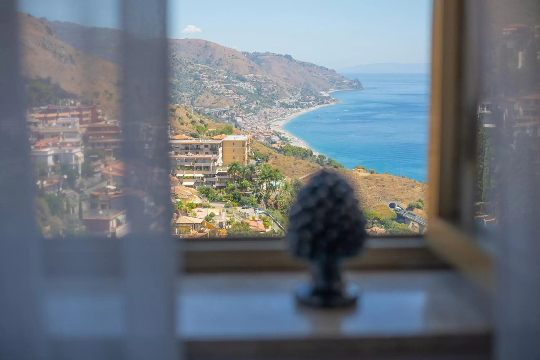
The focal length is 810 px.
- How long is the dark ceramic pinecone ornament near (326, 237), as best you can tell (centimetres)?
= 25
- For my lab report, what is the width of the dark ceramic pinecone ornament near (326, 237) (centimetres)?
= 14
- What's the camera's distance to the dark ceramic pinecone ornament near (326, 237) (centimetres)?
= 147
